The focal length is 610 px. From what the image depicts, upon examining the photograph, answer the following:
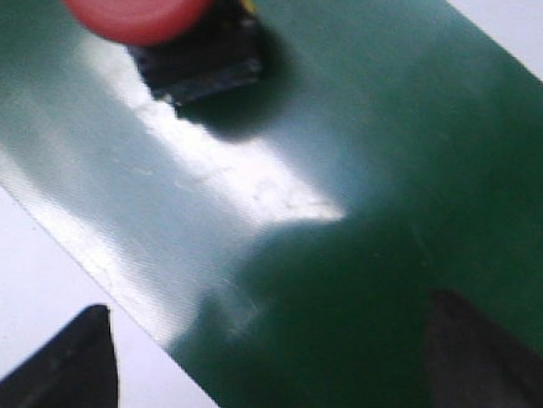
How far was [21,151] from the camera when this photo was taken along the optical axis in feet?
0.691

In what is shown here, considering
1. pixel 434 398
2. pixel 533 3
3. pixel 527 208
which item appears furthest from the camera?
pixel 533 3

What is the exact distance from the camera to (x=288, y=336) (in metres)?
0.199

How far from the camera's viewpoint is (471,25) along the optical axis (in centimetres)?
19.9

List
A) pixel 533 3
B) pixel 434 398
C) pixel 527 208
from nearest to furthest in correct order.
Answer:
pixel 434 398
pixel 527 208
pixel 533 3

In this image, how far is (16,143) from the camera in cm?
21.1

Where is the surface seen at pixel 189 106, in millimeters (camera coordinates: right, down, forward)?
(-28, -33, 206)

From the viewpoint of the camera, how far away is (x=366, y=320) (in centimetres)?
19.8

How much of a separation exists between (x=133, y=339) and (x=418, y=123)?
6.23 inches

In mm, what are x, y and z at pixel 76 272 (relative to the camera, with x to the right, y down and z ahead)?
(-89, 31, 280)

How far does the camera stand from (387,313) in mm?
197

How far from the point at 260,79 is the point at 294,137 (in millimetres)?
23

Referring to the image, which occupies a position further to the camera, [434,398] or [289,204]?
[289,204]

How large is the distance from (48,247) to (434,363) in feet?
0.706

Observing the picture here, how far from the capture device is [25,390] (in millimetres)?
84

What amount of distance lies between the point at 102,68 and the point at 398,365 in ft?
0.459

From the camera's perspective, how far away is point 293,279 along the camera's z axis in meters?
0.200

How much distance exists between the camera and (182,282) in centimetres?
20.3

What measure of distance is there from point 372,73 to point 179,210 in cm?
7.9

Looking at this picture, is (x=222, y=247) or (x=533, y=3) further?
(x=533, y=3)

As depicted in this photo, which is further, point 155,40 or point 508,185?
point 508,185

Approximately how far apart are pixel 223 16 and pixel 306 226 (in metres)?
0.074

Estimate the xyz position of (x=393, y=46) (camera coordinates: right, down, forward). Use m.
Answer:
(0.041, -0.052, 0.201)
